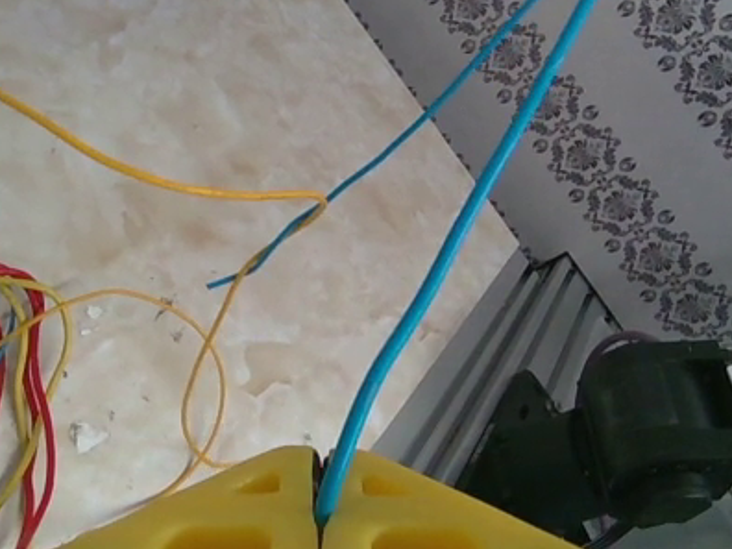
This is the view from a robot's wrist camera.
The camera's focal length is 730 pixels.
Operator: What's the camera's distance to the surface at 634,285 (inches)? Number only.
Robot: 28.5
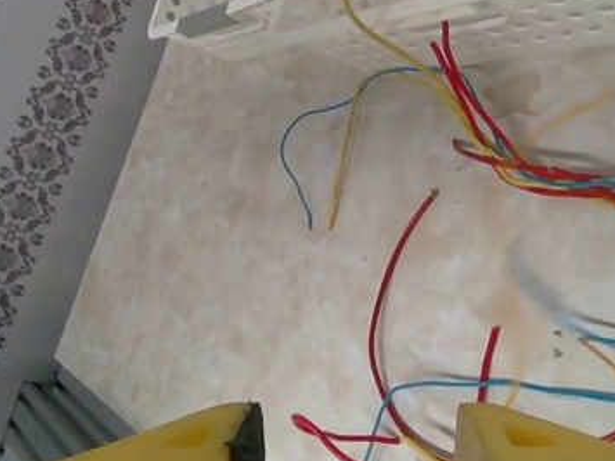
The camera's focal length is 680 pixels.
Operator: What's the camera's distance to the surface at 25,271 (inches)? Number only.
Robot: 31.0
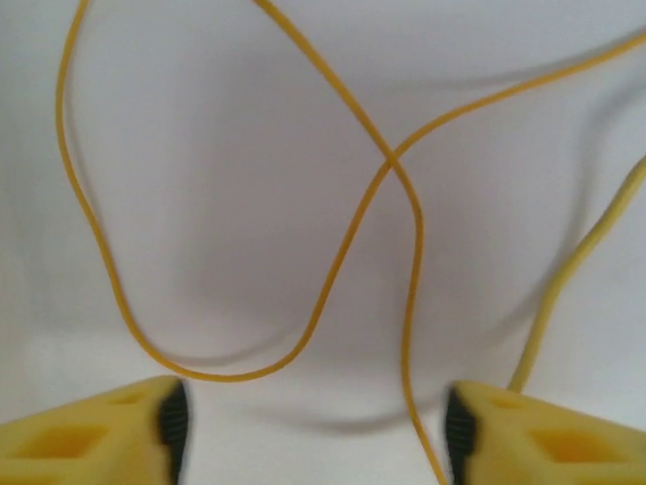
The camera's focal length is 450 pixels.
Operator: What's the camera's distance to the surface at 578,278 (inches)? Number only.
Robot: 4.2
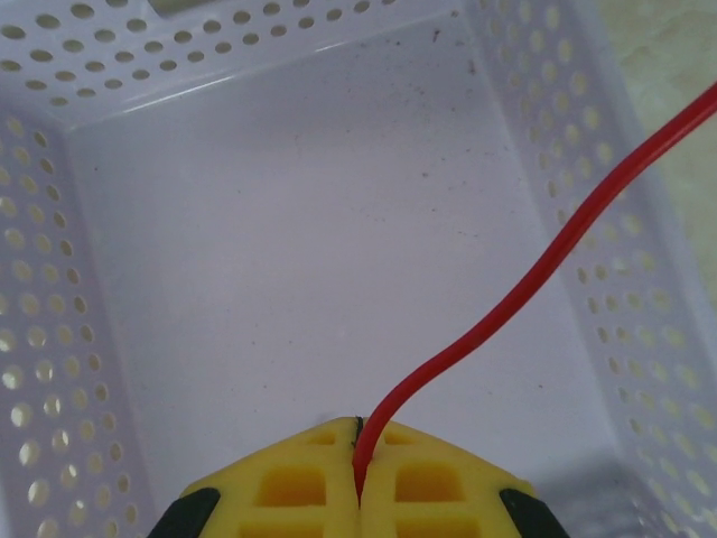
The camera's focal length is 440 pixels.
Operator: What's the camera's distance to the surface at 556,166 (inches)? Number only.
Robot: 8.0
